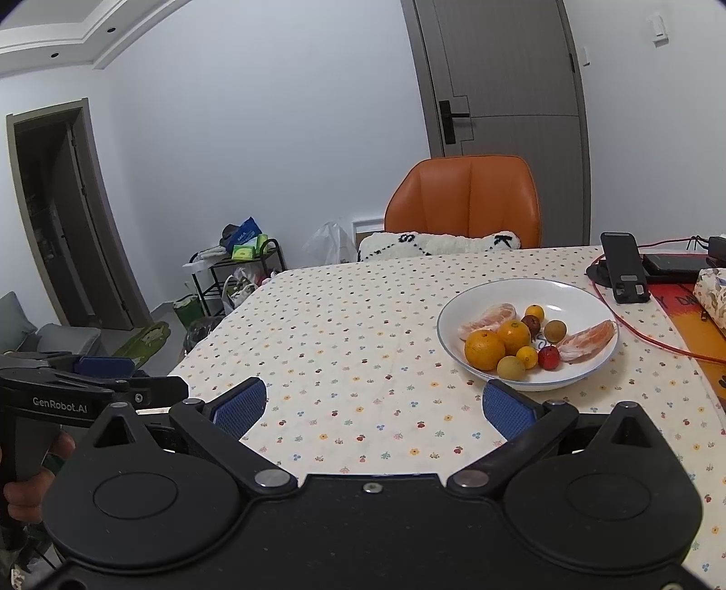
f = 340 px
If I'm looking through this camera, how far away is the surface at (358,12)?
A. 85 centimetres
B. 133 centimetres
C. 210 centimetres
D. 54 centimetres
B
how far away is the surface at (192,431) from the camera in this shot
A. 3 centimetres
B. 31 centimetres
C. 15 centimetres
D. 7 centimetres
D
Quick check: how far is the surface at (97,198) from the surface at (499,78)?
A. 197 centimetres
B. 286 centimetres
B
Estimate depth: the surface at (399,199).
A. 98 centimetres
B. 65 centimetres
A
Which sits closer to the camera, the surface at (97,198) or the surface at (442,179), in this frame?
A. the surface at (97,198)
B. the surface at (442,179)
B
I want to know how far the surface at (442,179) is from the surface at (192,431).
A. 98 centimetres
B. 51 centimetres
A
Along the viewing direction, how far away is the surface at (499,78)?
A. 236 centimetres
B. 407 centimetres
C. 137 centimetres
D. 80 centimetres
C
